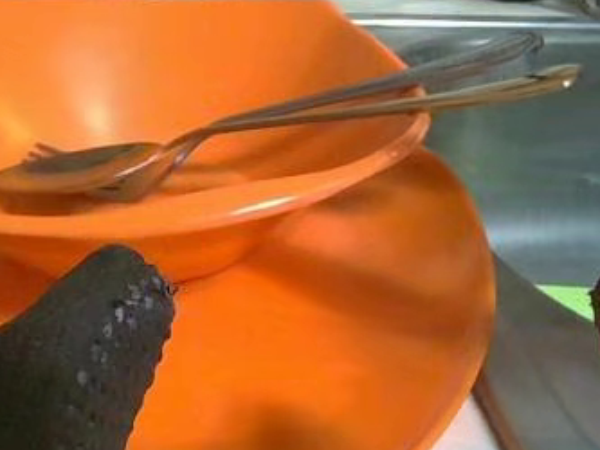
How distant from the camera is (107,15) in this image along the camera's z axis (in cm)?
30.5

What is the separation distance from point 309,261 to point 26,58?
141 millimetres

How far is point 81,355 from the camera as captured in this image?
2.97 inches

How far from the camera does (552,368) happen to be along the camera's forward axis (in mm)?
215

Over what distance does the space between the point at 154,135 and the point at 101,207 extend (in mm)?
56

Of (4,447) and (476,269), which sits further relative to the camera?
(476,269)

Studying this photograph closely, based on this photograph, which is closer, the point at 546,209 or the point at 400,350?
the point at 400,350

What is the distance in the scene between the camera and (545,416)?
0.195 m

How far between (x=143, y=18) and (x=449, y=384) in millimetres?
205

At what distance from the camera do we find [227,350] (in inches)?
8.28

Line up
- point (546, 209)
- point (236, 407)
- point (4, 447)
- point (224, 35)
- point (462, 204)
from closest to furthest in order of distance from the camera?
point (4, 447) → point (236, 407) → point (462, 204) → point (224, 35) → point (546, 209)

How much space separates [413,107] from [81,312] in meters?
0.156

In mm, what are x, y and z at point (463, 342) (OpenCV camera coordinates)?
(46, 33, 203)

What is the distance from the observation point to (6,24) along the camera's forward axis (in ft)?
0.942

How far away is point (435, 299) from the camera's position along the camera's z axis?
0.226 meters

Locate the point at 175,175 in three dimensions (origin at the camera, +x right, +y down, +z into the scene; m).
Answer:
(-0.047, -0.019, 0.275)

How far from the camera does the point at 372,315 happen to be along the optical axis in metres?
0.224

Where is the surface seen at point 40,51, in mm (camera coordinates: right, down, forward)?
(-103, -69, 291)

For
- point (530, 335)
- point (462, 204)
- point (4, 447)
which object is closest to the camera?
point (4, 447)

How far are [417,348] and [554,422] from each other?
4.2 cm

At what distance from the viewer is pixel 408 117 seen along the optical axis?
220 millimetres

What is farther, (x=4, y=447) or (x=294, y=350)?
(x=294, y=350)

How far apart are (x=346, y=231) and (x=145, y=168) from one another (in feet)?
0.244
